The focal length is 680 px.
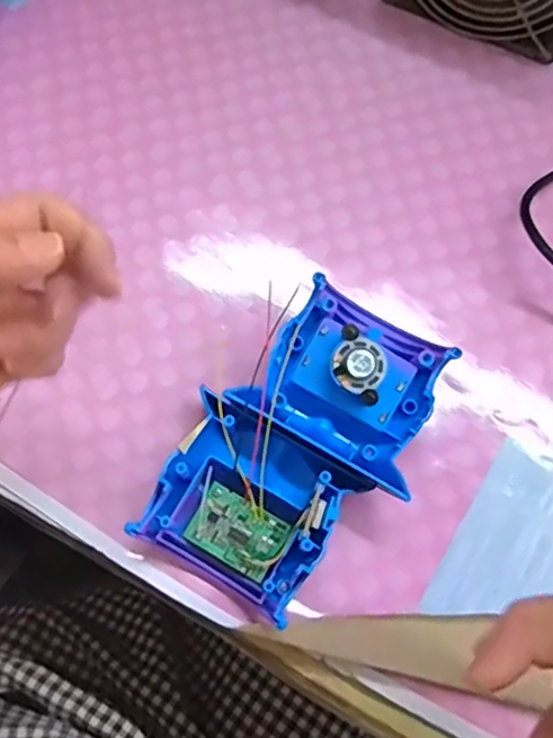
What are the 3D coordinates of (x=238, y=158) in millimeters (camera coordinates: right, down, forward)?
(-23, -127, 404)

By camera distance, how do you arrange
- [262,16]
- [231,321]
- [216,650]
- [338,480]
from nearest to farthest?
[338,480] → [231,321] → [262,16] → [216,650]

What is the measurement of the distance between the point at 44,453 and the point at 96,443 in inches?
1.03

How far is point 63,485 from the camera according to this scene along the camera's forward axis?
13.51 inches

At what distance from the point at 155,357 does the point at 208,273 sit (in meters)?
0.057

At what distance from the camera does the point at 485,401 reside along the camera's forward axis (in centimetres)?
36.8

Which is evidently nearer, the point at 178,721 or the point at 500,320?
the point at 500,320

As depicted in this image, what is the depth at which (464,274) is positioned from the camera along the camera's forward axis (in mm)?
388

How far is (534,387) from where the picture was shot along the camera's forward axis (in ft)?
1.222

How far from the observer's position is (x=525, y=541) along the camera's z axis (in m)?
0.346

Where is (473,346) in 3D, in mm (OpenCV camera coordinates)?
(108, -13, 377)

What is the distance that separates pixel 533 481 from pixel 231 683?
0.862 feet

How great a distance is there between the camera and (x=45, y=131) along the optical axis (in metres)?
0.405

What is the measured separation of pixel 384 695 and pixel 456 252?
0.236m

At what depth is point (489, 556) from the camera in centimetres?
34.4

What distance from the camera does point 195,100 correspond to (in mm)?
412

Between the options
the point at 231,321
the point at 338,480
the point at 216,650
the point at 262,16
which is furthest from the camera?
the point at 216,650

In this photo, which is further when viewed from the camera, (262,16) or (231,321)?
(262,16)

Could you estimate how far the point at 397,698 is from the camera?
1.070 feet

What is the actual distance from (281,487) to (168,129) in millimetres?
226

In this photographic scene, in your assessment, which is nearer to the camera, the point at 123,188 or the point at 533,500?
the point at 533,500

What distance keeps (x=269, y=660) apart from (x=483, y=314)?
215 millimetres

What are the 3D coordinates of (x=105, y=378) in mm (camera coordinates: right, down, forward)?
(-92, 5, 359)
